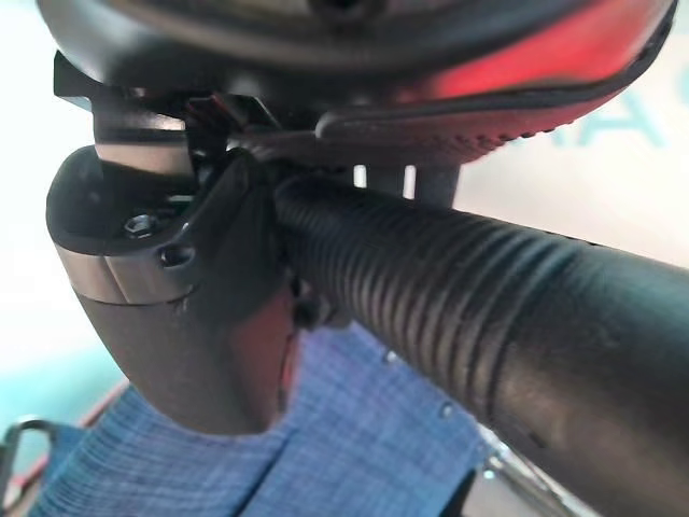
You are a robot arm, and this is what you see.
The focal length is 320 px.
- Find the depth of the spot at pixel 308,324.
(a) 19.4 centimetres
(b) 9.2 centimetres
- b
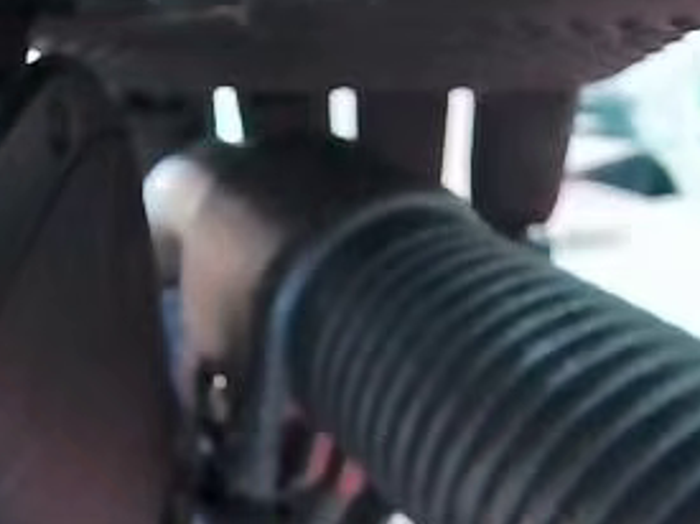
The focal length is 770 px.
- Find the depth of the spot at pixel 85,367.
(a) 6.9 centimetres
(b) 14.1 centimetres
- a
